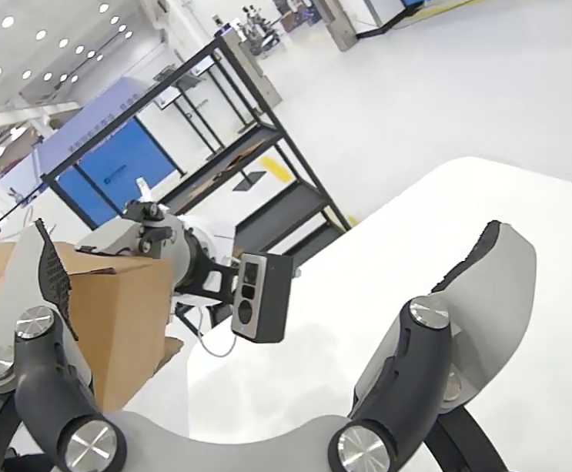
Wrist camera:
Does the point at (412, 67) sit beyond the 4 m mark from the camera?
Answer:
no
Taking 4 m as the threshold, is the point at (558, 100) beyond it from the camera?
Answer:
no
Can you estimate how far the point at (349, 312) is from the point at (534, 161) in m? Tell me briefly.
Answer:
Somewhere around 1.36 m.
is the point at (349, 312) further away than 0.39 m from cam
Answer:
yes
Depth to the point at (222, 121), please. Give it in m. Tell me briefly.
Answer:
Roughly 3.82 m from the viewpoint.
